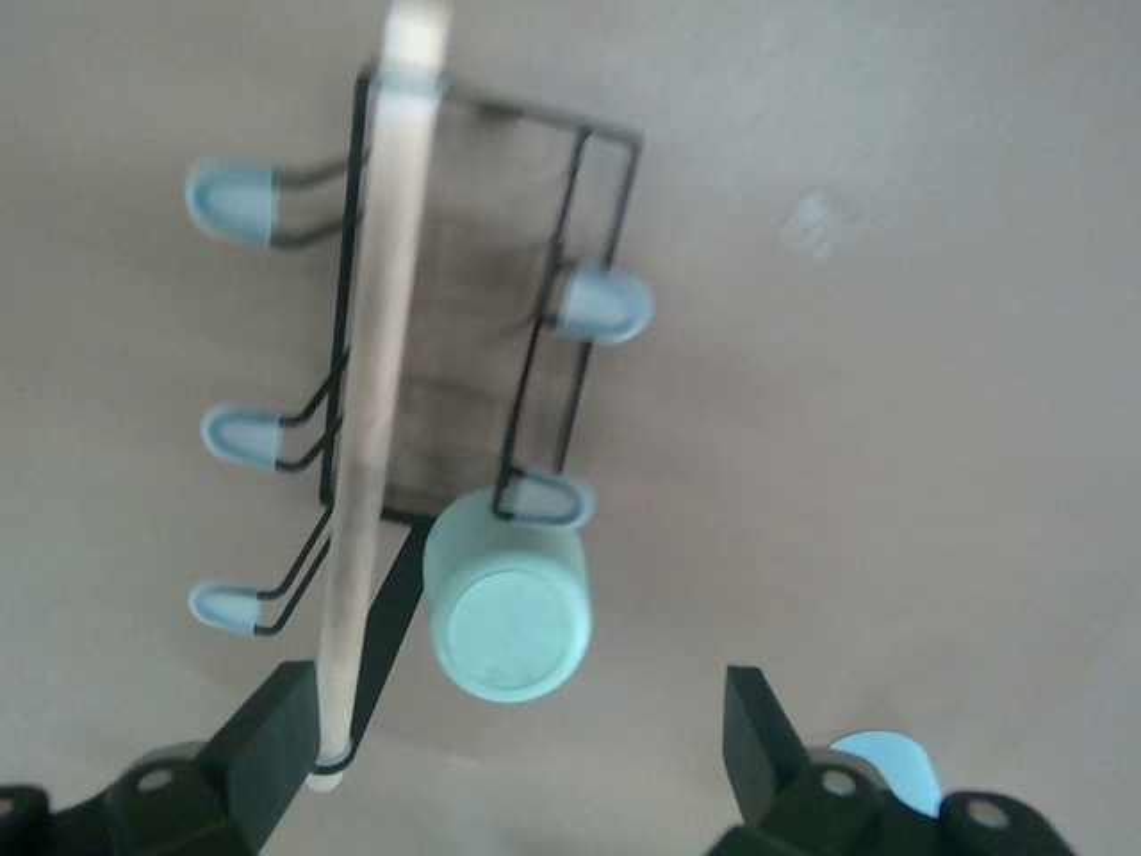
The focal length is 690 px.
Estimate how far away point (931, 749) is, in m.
0.454
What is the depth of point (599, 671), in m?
0.442
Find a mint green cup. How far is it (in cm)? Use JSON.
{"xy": [508, 616], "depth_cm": 21.9}
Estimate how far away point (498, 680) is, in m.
0.224
